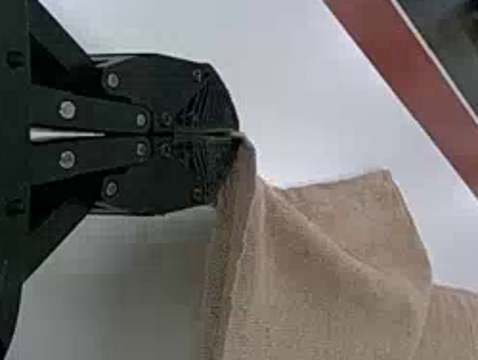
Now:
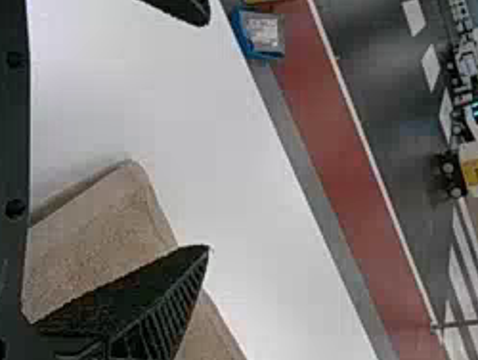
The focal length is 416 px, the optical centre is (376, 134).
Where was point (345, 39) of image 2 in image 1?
out of view
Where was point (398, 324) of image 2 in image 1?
[465, 161]
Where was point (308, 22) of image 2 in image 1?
out of view
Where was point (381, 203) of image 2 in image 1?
[423, 55]
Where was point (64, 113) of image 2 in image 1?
out of view
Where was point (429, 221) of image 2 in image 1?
out of view
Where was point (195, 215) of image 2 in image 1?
out of view
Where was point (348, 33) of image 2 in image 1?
out of view
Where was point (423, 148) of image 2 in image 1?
out of view
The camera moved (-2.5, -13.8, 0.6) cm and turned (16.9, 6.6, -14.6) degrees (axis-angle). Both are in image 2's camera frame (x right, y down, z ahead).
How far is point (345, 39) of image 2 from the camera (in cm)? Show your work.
Match in image 1: out of view, so can't triangulate
Depth by eye ≈ 339.3 cm
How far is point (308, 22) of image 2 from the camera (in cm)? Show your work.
Match in image 1: out of view, so can't triangulate
Depth by eye ≈ 276.5 cm
